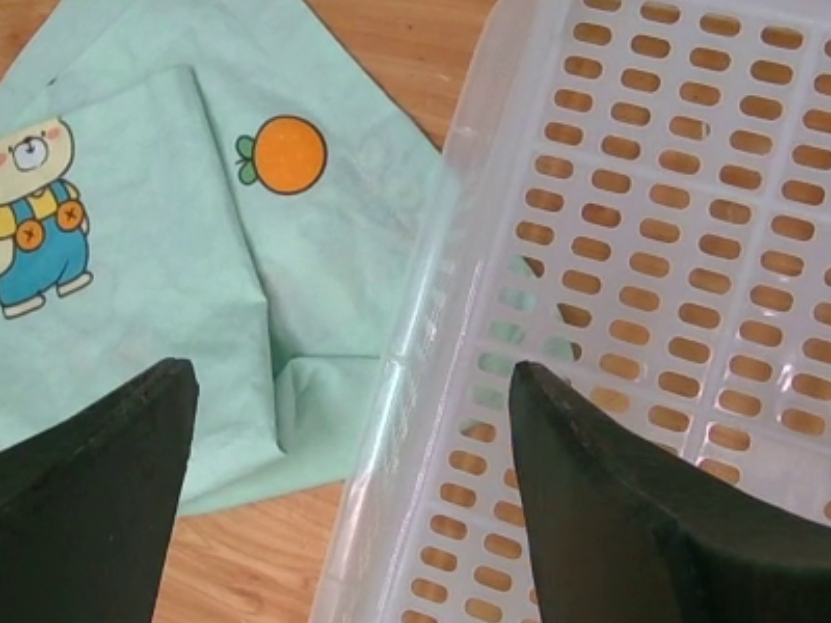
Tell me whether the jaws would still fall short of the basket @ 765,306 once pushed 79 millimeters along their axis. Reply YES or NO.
NO
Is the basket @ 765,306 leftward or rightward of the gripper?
right
